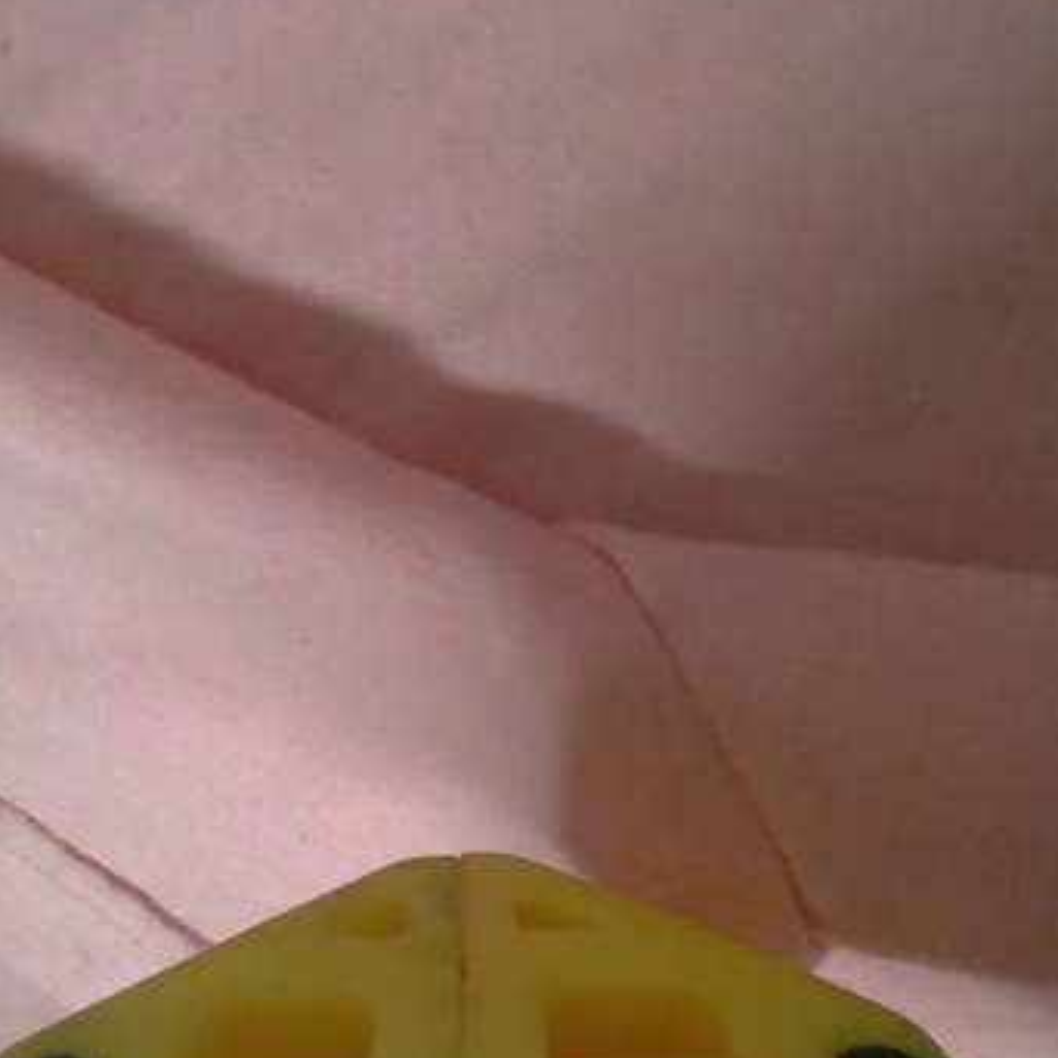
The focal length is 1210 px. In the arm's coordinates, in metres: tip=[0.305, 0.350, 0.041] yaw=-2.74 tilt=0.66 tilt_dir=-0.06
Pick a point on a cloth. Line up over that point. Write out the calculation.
Cloth: pixel (638, 301)
Spot straight below the gripper: (530, 857)
Offset right in the image ≈ 0.002 m
Offset up in the image ≈ 0.046 m
Image right, in the arm's axes = (cos(yaw), sin(yaw)) = (cos(-2.74), sin(-2.74)) = (-0.920, -0.391)
Image up, in the arm's axes = (-sin(yaw), cos(yaw)) = (0.391, -0.920)
Move = offset right * image right + offset up * image up = 0.002 * (-0.920, -0.391) + 0.046 * (0.391, -0.920) = (0.016, -0.043) m
New position = tip + move = (0.305, 0.350) + (0.016, -0.043) = (0.321, 0.307) m
Distance to move = sqrt(0.016^2 + (-0.043)^2) = 0.046 m
Lined up before moving (within 0.02 m)? 0.046 >= 0.02, so no
